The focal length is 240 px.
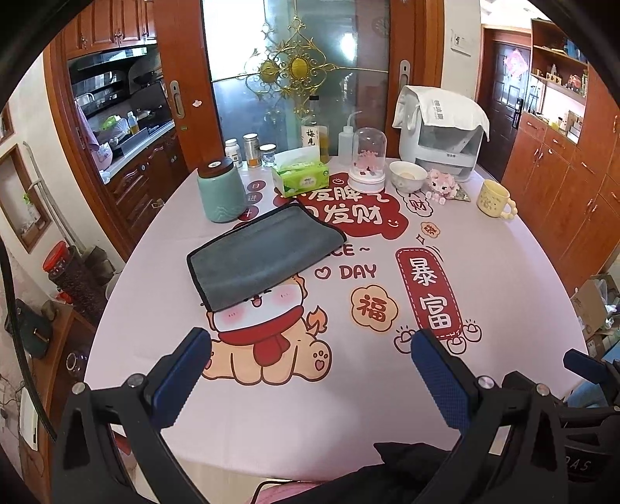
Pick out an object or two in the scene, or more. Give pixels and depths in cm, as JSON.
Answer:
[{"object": "green jar", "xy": [221, 191], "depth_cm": 49.6}, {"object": "counter", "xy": [503, 271], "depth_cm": 41.7}, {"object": "tissue pack", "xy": [300, 176], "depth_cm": 58.2}, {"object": "small bottles", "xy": [250, 149], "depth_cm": 71.6}, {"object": "grey towel", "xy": [263, 255], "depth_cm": 45.9}, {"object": "cartoon dog", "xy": [267, 349], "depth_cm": 34.6}]

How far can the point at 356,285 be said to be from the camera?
420 mm

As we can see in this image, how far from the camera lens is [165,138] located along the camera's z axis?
59.17 inches

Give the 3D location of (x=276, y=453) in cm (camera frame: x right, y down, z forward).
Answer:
(-4.2, 25.2, 24.0)

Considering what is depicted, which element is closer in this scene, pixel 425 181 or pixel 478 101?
pixel 425 181

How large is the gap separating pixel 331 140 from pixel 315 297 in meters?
0.592

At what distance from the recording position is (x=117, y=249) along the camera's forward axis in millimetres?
1126

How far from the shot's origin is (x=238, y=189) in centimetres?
52.8

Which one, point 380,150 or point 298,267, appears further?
point 380,150

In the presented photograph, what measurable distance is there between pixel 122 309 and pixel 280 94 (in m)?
0.799

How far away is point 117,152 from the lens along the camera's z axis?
1096 millimetres

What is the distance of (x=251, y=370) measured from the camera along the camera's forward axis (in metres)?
0.323

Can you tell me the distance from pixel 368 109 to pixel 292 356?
2.625 feet

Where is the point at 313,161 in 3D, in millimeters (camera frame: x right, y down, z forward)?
(13, -278, 613)

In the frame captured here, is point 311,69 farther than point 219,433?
Yes

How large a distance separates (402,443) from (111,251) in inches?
65.91

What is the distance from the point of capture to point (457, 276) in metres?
0.419

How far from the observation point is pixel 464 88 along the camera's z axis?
540 millimetres
